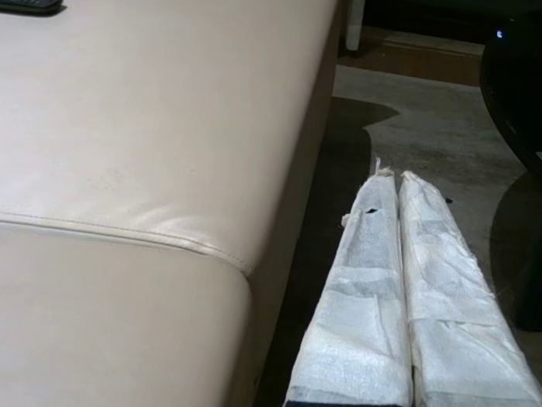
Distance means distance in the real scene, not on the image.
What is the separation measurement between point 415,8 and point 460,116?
1.869 ft

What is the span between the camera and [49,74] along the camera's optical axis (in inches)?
24.87

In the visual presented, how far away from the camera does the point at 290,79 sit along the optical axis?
2.123 feet

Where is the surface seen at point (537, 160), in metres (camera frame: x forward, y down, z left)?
(0.529, -0.048, -0.300)

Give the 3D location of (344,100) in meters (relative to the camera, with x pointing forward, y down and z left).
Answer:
(1.462, -0.298, -0.216)

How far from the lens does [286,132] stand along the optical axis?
1.881ft

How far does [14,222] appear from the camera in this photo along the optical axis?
1.531 feet

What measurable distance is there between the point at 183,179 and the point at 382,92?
1134 mm

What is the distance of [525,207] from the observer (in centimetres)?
110.9

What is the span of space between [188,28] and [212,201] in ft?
1.14

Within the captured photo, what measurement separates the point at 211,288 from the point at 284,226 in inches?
6.19

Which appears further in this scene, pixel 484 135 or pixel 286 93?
pixel 484 135

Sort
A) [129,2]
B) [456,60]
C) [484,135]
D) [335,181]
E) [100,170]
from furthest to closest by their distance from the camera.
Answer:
[456,60], [484,135], [335,181], [129,2], [100,170]

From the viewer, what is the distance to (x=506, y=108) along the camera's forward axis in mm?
614

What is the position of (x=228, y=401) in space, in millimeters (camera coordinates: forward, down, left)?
(355, 139, 29)

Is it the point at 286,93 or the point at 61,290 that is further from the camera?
the point at 286,93

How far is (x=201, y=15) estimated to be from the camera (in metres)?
0.76

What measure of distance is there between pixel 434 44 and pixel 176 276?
5.322ft

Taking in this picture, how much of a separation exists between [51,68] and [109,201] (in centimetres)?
25.3

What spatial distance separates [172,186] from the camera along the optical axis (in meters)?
0.49

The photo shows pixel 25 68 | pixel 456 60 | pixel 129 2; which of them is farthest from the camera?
pixel 456 60

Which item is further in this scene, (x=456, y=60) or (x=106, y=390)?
(x=456, y=60)

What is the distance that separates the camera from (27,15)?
740 mm
